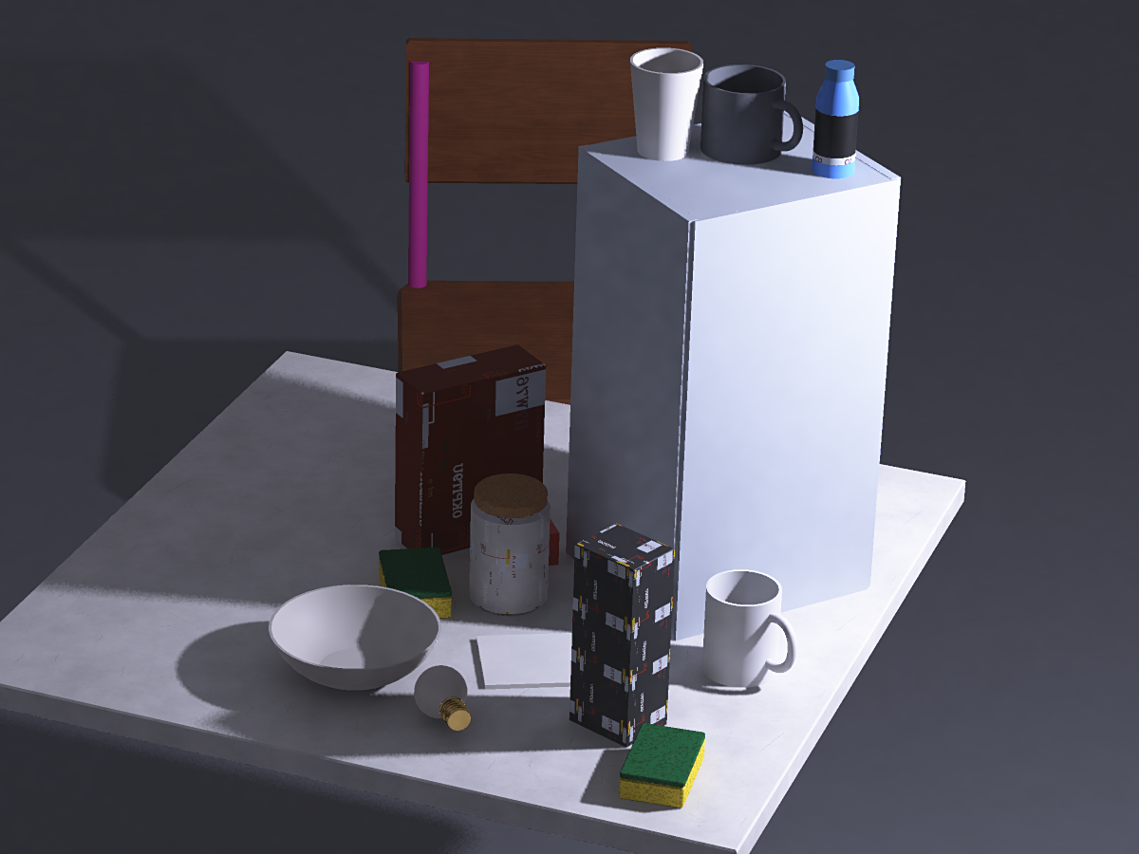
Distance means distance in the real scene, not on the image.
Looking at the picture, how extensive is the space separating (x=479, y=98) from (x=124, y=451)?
3.307 feet

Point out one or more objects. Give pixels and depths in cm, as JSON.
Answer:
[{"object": "bowl", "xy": [354, 635], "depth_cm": 387.8}, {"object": "cup", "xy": [664, 101], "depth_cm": 379.3}]

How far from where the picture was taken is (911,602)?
568.2 centimetres

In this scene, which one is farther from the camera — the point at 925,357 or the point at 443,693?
the point at 925,357

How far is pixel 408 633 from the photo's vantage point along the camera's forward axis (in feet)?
12.673

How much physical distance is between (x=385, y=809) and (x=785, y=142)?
1607mm

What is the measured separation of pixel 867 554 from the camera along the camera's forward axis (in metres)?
3.998

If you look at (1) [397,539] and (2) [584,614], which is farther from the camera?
(1) [397,539]

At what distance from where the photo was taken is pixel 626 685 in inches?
144.87

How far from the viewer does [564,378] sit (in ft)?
17.388

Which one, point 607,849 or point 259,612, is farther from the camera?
point 607,849

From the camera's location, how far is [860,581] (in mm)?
4009

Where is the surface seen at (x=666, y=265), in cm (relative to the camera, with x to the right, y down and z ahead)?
(9.9, -16.5, 374.8)

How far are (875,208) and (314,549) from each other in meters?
0.745

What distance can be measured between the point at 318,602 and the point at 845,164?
0.717m

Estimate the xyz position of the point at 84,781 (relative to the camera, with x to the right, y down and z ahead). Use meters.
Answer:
(-0.678, 0.496, 5.154)

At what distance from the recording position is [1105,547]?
5858 mm

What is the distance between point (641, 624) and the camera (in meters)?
3.659
